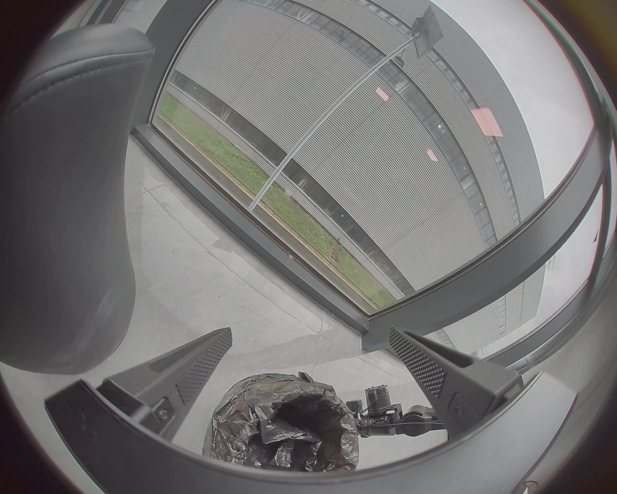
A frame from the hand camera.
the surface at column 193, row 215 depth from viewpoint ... 493 mm
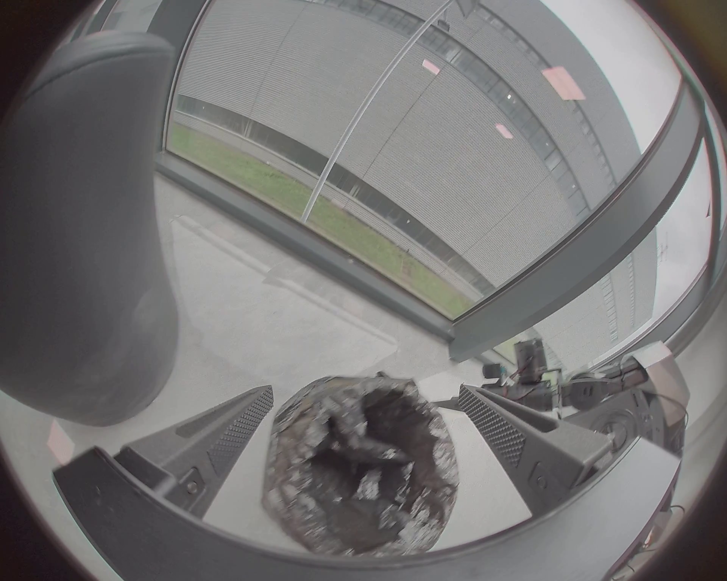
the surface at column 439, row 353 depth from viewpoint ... 708 mm
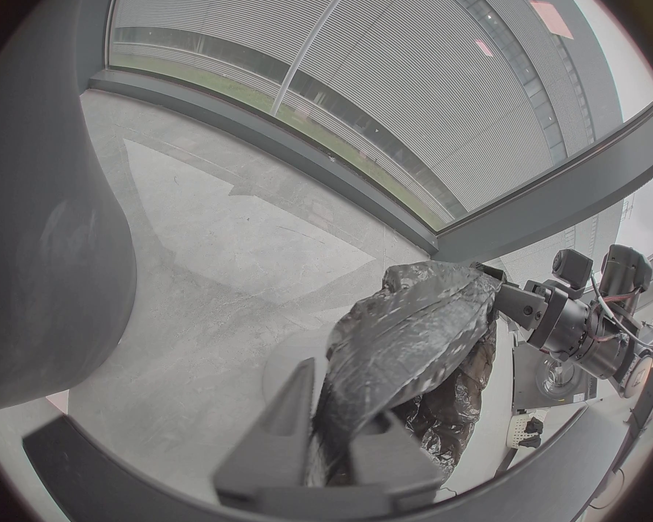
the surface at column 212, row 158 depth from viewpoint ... 366 mm
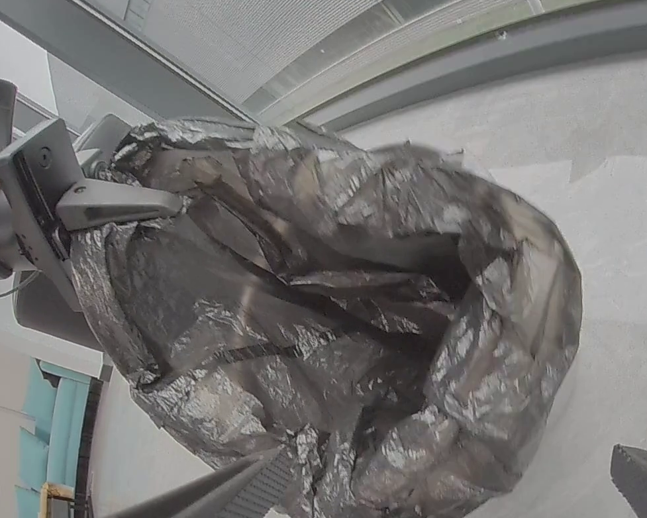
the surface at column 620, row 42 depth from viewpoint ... 323 mm
